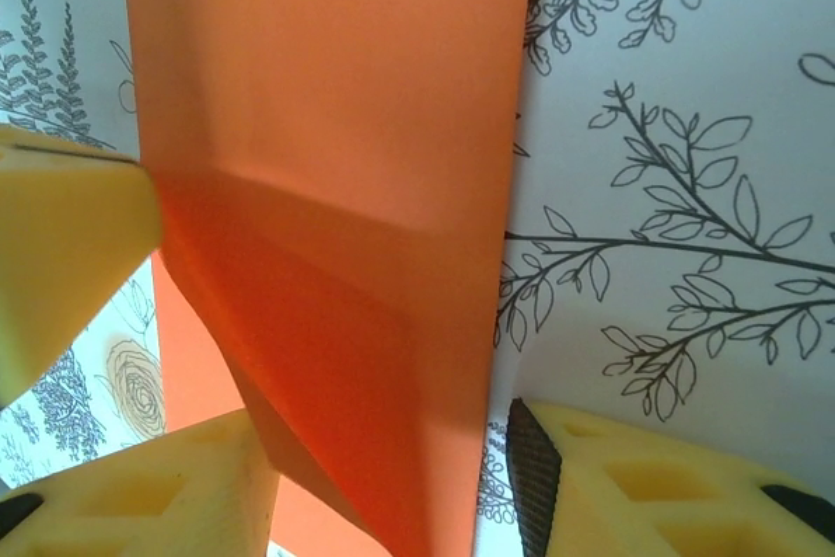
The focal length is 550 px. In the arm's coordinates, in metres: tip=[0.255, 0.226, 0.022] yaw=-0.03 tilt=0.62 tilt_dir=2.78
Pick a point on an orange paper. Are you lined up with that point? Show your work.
Orange paper: at (325, 31)
Spot straight below the gripper: (425, 402)
Error right in the picture ≈ -0.018 m
Error up in the picture ≈ 0.065 m
Picture right, in the arm's axes = (cos(yaw), sin(yaw)) = (cos(-0.03), sin(-0.03)) = (1.000, -0.030)
Picture up, in the arm's axes = (-sin(yaw), cos(yaw)) = (0.030, 1.000)
Move = error right * picture right + error up * picture up = -0.018 * (1.000, -0.030) + 0.065 * (0.030, 1.000) = (-0.016, 0.066) m
New position = tip + move = (0.255, 0.226) + (-0.016, 0.066) = (0.239, 0.292) m
Distance to move = sqrt((-0.016)^2 + 0.066^2) = 0.068 m
Lined up (within 0.02 m)? 0.068 >= 0.02, so no
